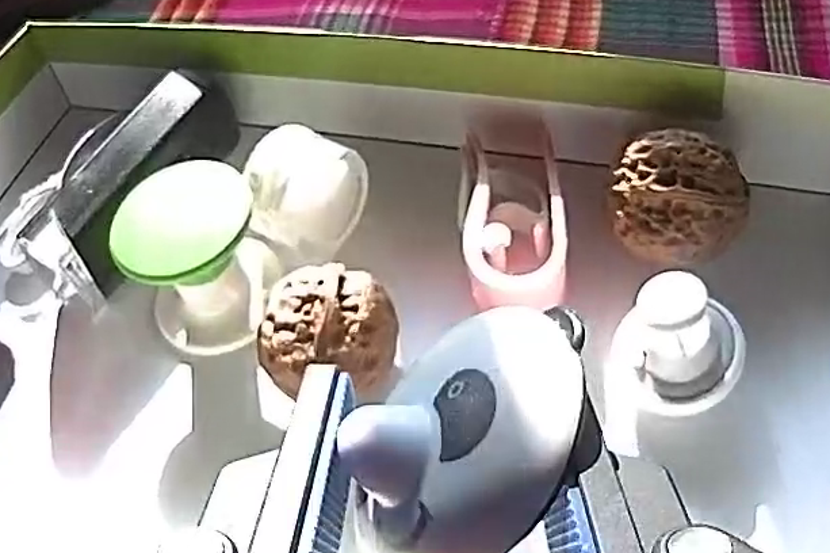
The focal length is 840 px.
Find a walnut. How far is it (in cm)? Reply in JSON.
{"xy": [676, 186], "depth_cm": 16.7}
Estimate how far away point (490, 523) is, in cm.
9.3
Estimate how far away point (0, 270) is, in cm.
21.4
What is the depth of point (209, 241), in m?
0.17
